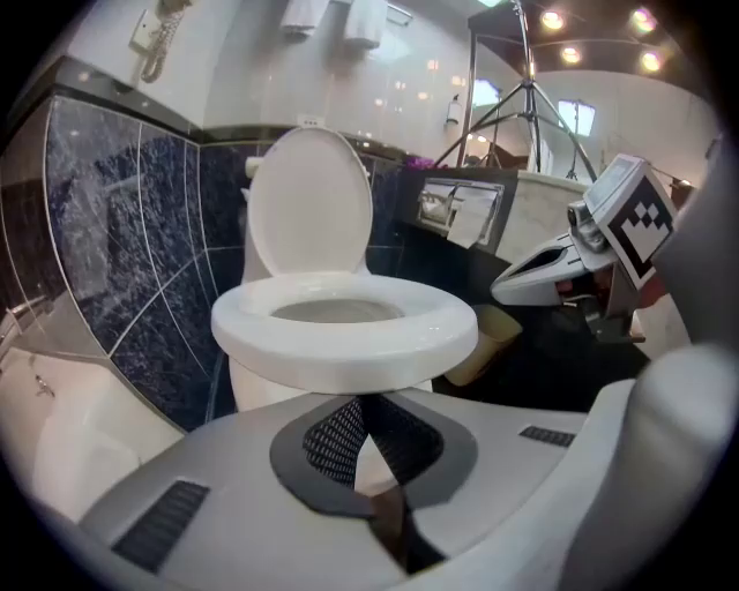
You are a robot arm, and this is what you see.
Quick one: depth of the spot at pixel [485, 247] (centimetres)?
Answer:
41.2 cm
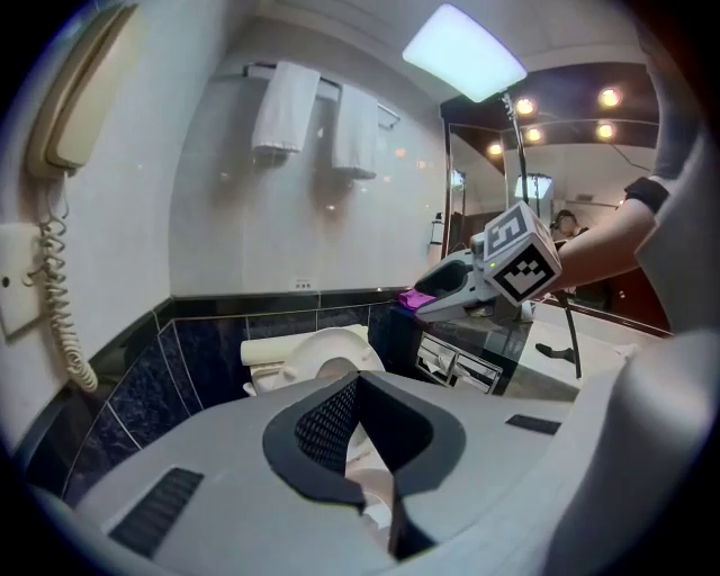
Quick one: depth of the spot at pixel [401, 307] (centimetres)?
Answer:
75.7 cm
